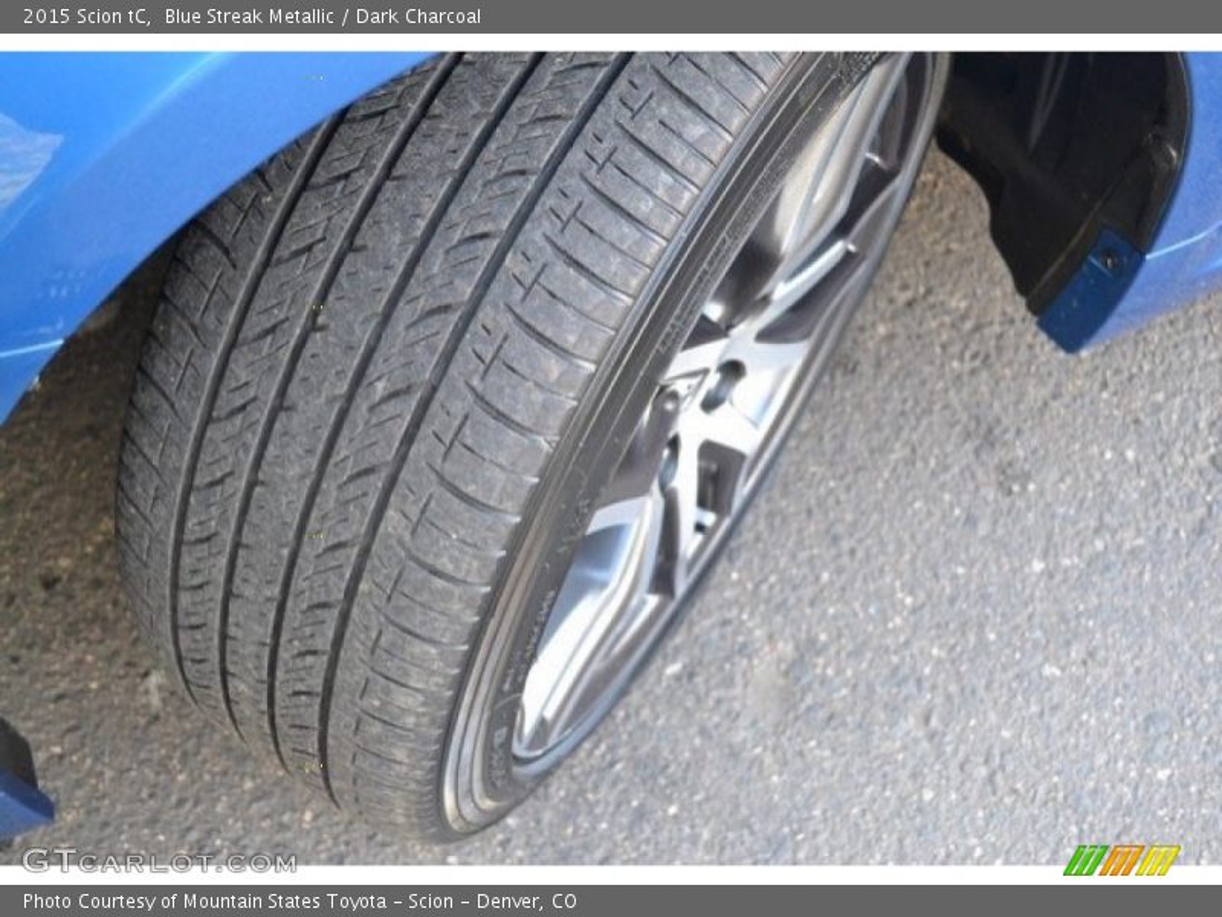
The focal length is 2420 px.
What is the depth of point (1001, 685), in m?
1.898
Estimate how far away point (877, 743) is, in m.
1.866
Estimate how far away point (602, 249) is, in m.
1.357
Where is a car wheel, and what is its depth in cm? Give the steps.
Pixel: (491, 396)
Endpoints: (203, 708), (808, 60)
Size in the image = sqrt((808 - 203)**2 + (708 - 60)**2) = 887 px
Real size ~ 52.0 cm
Distance = focal length * real size / size in the image = 2420 * 52.0 / 887 = 141.9 cm
